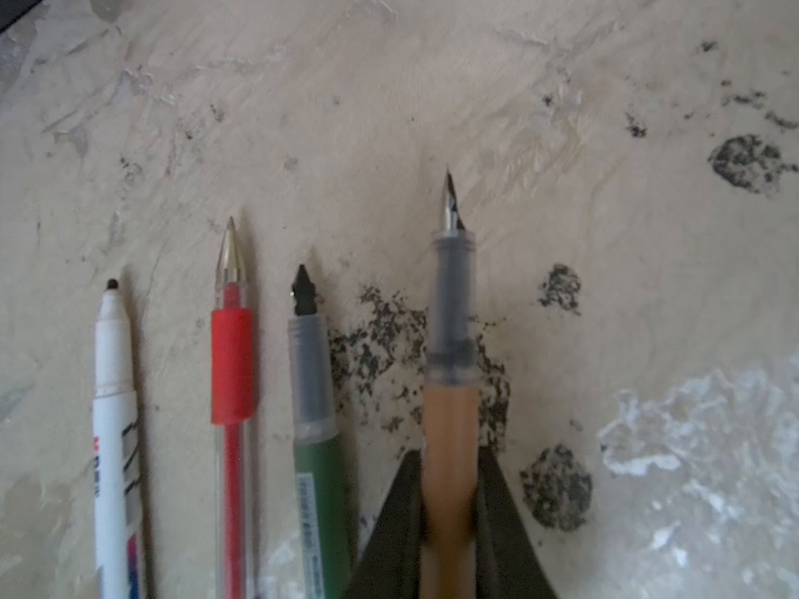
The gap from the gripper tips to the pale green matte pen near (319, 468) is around 3.2 cm.
